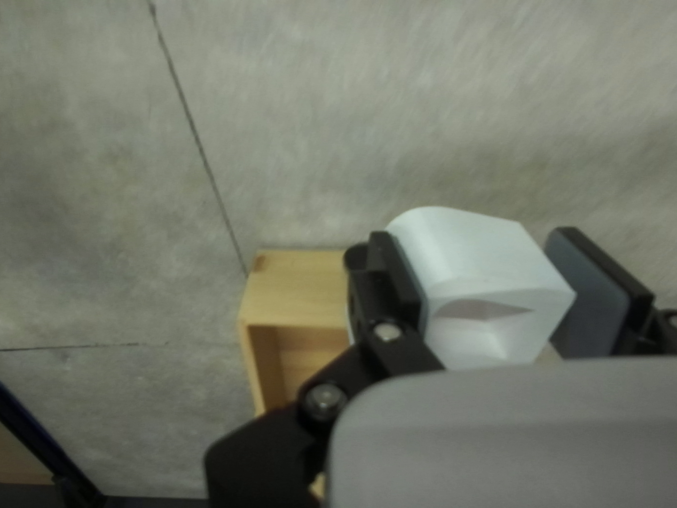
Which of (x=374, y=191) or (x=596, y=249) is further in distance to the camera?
(x=374, y=191)

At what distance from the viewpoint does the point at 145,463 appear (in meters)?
0.643

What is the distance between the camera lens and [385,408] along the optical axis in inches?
3.07

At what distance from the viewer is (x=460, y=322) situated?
0.164 meters

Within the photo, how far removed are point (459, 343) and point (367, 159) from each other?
17.2 cm

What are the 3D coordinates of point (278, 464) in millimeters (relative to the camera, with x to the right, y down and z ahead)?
(-11, 39, 92)

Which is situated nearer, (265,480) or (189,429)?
(265,480)

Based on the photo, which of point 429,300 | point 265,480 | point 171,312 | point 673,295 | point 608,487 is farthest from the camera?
point 171,312

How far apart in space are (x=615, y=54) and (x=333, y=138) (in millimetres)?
147

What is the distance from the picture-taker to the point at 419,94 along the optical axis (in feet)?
0.920

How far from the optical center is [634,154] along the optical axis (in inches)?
11.72

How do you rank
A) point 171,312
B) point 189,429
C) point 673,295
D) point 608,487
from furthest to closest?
point 189,429 > point 171,312 > point 673,295 > point 608,487

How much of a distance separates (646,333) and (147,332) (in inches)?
16.03

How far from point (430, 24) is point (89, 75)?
19.2cm

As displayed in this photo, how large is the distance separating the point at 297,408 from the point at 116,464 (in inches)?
26.49

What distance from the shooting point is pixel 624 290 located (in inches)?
5.06

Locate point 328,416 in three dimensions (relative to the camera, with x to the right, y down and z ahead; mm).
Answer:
(-2, 32, 99)

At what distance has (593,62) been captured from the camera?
0.265 meters

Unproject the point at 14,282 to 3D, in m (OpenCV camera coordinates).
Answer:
(-0.280, 0.025, 0.415)

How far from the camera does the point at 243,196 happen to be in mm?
335

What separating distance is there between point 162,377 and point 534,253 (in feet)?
1.407

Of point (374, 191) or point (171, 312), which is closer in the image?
point (374, 191)

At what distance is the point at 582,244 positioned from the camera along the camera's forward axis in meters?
0.148
